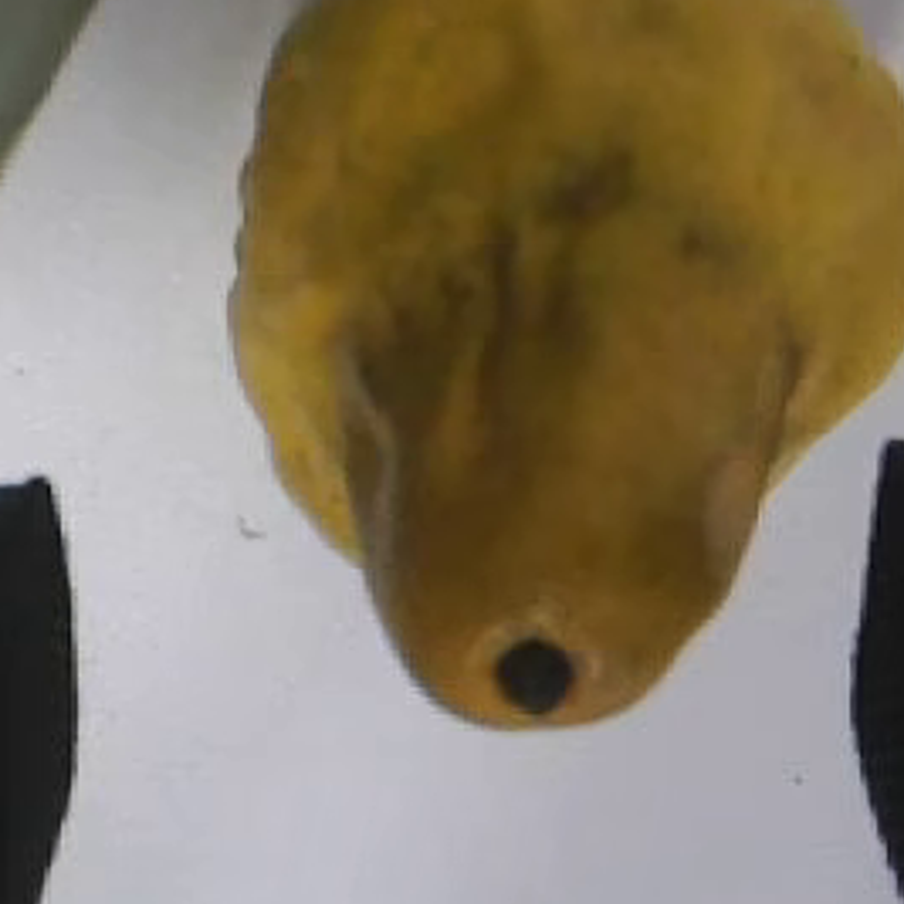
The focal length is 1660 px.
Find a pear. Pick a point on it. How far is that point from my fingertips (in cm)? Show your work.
Where the fingertips would meet: at (475, 584), depth ≈ 12.1 cm
Pear: at (570, 262), depth ≈ 13.3 cm
Ahead = object depth - fingertip depth = 13.3 - 12.1 = 1.2 cm
Right of the fingertips ≈ 0.7 cm
Down from the fingertips ≈ -2.3 cm
Distance = √(ahead² + right² + down²) = √(1.2² + 0.7² + (-2.3)²) = 2.7 cm
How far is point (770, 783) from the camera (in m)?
0.239
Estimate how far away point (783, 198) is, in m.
0.143
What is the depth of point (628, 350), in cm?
12.8
